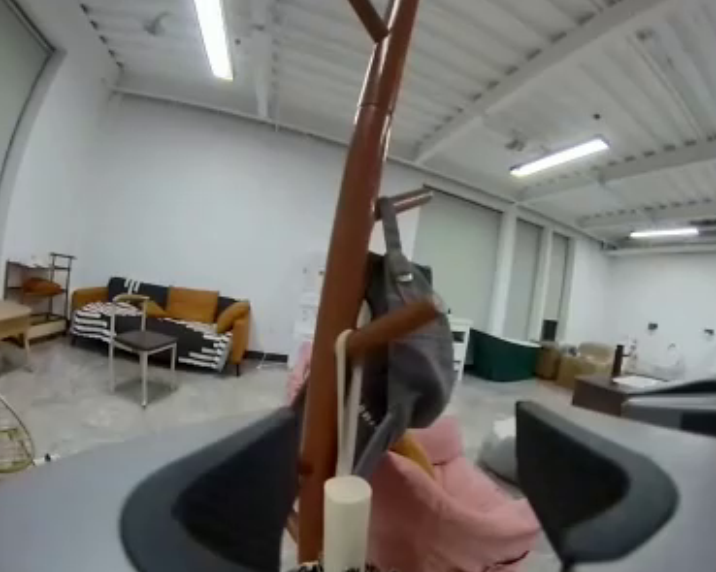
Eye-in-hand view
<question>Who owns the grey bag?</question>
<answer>Can't tell from the photo.</answer>
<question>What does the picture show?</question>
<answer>A brown wooden coat stand with a grey bag hanging on it, seen between gripper fingers in a large white room with a sofa, chairs and other furniture.</answer>
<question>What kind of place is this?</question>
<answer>A large, white-walled indoor room.</answer>
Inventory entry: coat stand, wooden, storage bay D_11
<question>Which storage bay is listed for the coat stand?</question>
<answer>D_11</answer>
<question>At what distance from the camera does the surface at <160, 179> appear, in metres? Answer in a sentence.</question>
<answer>The distance between the lens and the surface at <160, 179> is 2.80 metres.</answer>
